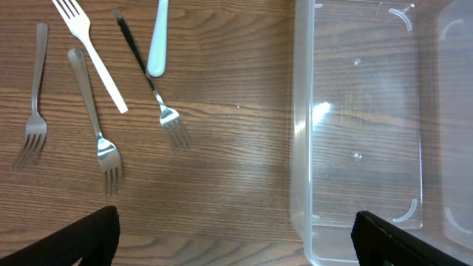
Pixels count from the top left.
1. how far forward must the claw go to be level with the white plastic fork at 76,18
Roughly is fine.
Projected onto the approach axis, the distance from the fingertips to the white plastic fork at 76,18 comes to 26 cm.
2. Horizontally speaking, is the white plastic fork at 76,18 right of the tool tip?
No.
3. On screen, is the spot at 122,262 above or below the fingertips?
The spot at 122,262 appears below the fingertips in the photo.
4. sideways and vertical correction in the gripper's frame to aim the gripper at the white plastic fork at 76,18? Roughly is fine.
The alignment correction needed for the white plastic fork at 76,18 in the tool frame is 20 cm to the left and 7 cm up.
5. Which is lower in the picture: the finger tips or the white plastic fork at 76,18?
In the picture, the finger tips appear lower than the white plastic fork at 76,18.
